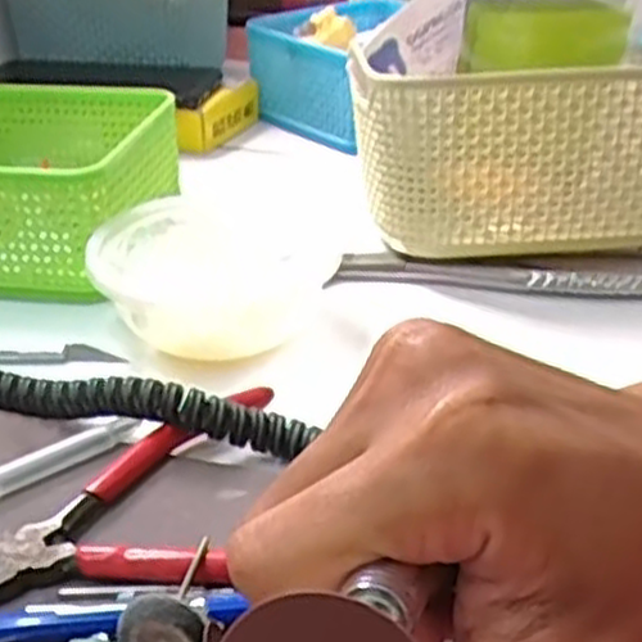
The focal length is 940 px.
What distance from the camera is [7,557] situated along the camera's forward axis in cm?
27.3

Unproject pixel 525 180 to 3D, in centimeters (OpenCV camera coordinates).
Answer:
(9.0, -6.2, 42.5)

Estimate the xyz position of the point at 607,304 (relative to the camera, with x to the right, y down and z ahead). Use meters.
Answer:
(0.129, -0.007, 0.433)

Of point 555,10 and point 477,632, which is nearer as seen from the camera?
point 477,632

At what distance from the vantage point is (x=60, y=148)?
0.530 metres

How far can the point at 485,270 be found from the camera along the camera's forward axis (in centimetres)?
44.3

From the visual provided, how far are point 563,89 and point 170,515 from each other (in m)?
0.245

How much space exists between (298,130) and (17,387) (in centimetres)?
33.6

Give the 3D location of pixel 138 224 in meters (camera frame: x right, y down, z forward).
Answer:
(-0.079, -0.042, 0.409)

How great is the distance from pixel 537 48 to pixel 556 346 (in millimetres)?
141

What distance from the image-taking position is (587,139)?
422mm

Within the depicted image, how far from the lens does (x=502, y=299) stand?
436 mm

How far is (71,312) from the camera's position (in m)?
0.417

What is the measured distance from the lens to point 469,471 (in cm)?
16.3

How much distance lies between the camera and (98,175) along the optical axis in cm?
41.1

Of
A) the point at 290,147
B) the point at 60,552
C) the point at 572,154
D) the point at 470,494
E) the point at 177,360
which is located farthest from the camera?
the point at 290,147

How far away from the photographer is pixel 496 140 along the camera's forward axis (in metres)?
0.417

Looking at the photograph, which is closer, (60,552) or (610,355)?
(60,552)

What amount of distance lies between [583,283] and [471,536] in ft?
0.971

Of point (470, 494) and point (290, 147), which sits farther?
point (290, 147)

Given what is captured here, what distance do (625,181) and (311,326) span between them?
157mm

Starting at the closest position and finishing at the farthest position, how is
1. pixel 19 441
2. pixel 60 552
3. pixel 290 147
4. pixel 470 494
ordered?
1. pixel 470 494
2. pixel 60 552
3. pixel 19 441
4. pixel 290 147

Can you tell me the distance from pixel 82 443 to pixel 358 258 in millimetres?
176
